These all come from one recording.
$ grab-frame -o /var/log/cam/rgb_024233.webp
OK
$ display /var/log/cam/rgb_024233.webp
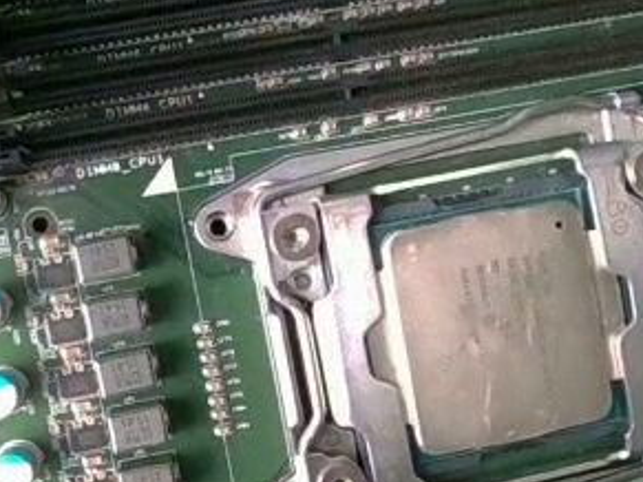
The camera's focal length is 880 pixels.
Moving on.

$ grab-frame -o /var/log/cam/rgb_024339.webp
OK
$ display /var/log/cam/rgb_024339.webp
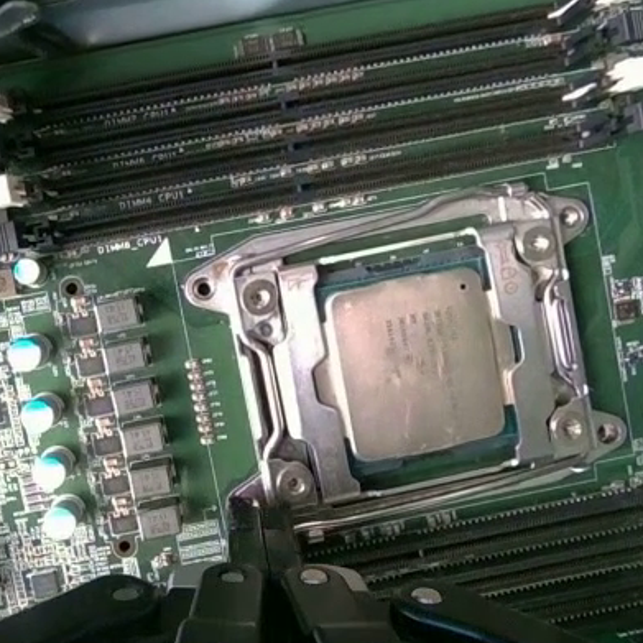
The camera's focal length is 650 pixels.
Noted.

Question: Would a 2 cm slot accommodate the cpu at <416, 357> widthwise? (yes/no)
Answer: no

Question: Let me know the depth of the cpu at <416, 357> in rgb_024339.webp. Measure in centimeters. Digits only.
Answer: 15.9

